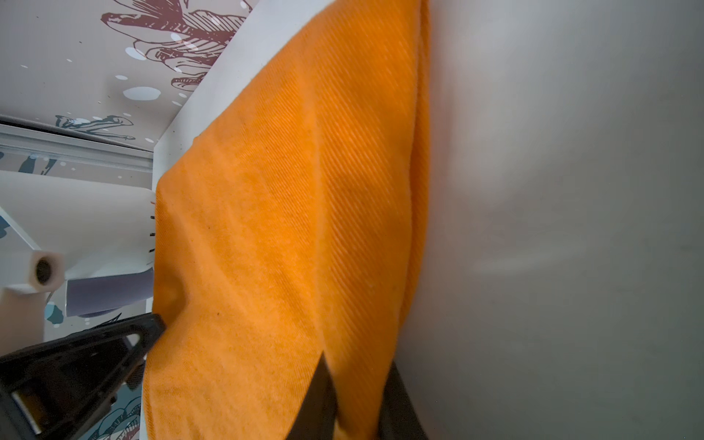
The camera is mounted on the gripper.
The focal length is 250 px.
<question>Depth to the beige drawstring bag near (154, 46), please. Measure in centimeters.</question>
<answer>Not found.</answer>
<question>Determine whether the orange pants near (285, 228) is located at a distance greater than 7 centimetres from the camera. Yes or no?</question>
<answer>Yes.</answer>
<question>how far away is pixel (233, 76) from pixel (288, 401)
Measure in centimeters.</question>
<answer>25.7</answer>
